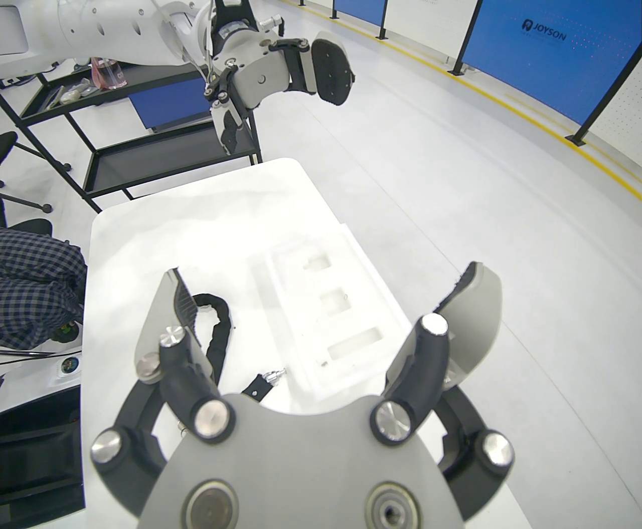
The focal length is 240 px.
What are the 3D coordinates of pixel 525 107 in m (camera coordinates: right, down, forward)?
(1.977, -1.375, 2.028)

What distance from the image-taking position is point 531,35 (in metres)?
1.780

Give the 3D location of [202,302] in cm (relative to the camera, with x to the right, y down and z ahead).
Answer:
(-22.0, 9.3, 47.5)

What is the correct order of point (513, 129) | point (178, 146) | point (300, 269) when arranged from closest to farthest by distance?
point (300, 269) < point (178, 146) < point (513, 129)

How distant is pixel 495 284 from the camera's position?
0.079 meters

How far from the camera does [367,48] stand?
9.358 ft

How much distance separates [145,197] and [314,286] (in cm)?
54.8

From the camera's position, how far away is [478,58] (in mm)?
2233

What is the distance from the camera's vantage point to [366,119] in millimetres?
1923

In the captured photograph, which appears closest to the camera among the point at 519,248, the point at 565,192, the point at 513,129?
the point at 519,248

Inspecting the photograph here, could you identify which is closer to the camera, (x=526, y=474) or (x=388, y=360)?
(x=388, y=360)

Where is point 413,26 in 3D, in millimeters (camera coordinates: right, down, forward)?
(1198, -2729, 2633)

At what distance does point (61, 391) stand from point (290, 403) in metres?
0.703

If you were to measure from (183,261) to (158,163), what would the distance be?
2.485 feet

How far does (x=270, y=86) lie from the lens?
246 mm

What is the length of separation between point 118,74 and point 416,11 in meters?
3.350

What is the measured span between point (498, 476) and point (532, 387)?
128.2cm

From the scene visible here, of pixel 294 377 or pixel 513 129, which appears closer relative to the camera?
pixel 294 377

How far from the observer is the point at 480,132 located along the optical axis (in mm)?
1834

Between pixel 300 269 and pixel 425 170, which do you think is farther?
pixel 425 170

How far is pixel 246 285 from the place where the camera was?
50.8 cm

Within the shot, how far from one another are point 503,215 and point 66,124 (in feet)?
11.386

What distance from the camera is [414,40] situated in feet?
9.533
